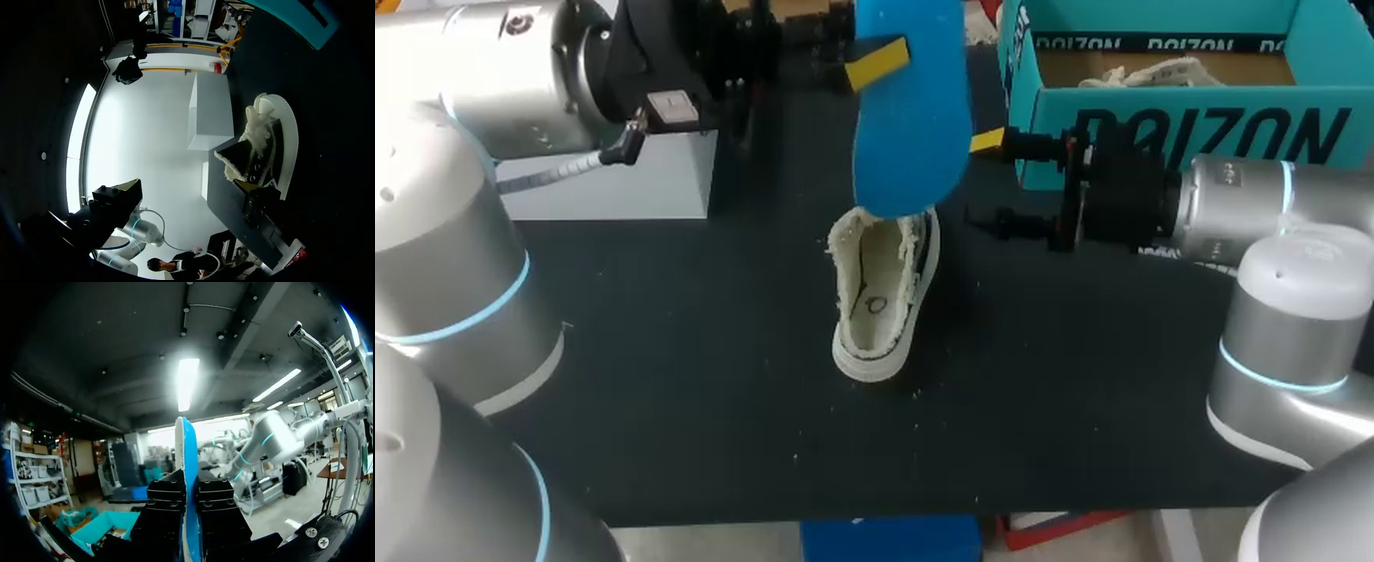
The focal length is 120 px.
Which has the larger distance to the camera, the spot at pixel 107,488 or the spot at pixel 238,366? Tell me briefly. The spot at pixel 107,488 lies farther out.
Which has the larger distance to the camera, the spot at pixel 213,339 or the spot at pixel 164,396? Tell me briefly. The spot at pixel 164,396 lies farther out.
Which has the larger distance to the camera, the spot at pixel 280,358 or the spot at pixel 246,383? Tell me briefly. The spot at pixel 246,383 lies farther out.
